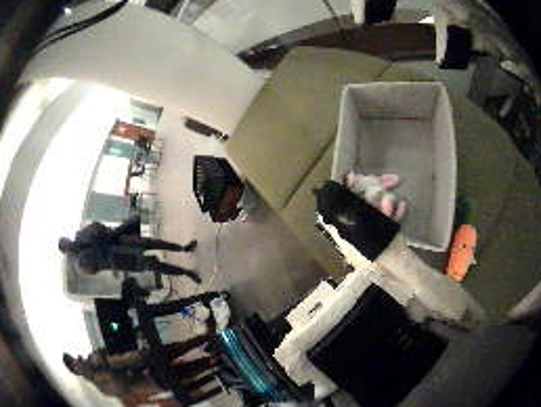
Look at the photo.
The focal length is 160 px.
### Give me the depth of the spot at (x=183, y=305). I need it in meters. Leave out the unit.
1.047

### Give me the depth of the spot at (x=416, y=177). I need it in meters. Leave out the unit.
0.304

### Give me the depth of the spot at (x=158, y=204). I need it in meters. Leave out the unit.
3.725

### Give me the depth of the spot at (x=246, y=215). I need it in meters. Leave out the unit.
1.381

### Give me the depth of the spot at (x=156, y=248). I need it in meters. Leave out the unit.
1.616

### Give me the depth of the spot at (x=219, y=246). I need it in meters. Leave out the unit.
1.598

